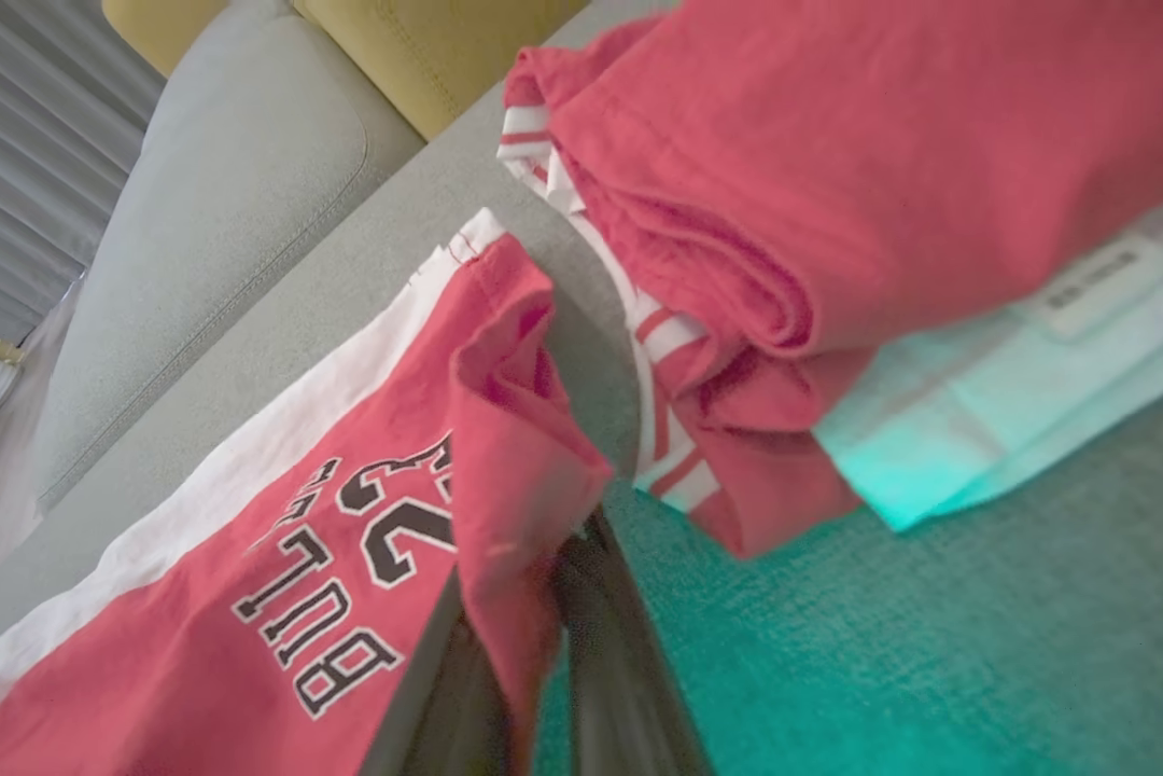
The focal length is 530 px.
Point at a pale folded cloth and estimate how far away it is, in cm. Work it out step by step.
Location: (1028, 377)
Endpoints: (1015, 303), (1086, 441)
Apparent size = sqrt((1086 - 1015)^2 + (441 - 303)^2) = 155 px
Actual size: about 2.6 cm
Depth = focal length * actual size / apparent size = 530 * 2.6 / 155 = 8.9 cm
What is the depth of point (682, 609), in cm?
10.8
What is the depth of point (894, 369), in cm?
9.4
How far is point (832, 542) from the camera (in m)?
0.10
